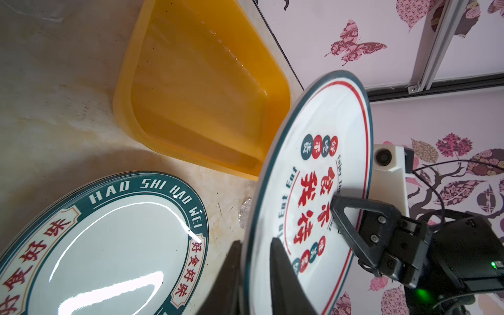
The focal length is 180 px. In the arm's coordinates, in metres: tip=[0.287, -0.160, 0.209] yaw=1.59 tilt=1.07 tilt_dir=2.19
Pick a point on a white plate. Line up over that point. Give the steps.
White plate: at (323, 143)
Spot straight below the gripper: (252, 252)
Error right in the image ≈ 0.070 m
Error up in the image ≈ 0.059 m
Image right, in the arm's axes = (cos(yaw), sin(yaw)) = (cos(1.59), sin(1.59)) = (-0.019, 1.000)
Image up, in the arm's axes = (-sin(yaw), cos(yaw)) = (-1.000, -0.019)
Move = error right · image right + error up · image up = 0.070 · (-0.019, 1.000) + 0.059 · (-1.000, -0.019) = (-0.060, 0.069) m
New position = tip + move = (0.287, -0.160) + (-0.060, 0.069) = (0.227, -0.091) m
Length of the move = √((-0.060)² + 0.069²) = 0.091 m
Lined up before moving (within 0.02 m)? 0.091 ≥ 0.02, so no
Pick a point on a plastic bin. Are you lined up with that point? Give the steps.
Plastic bin: at (202, 96)
Spot straight below the gripper: (252, 252)
Error right in the image ≈ 0.120 m, ignoring height (the point only appears left of the landing spot because of the viewpoint)
Error up in the image ≈ 0.149 m
Image right, in the arm's axes = (cos(yaw), sin(yaw)) = (cos(1.59), sin(1.59)) = (-0.019, 1.000)
Image up, in the arm's axes = (-sin(yaw), cos(yaw)) = (-1.000, -0.019)
Move = error right · image right + error up · image up = 0.120 · (-0.019, 1.000) + 0.149 · (-1.000, -0.019) = (-0.151, 0.117) m
New position = tip + move = (0.287, -0.160) + (-0.151, 0.117) = (0.136, -0.043) m
Length of the move = √((-0.151)² + 0.117²) = 0.191 m
Lined up (within 0.02 m)? 0.191 ≥ 0.02, so no
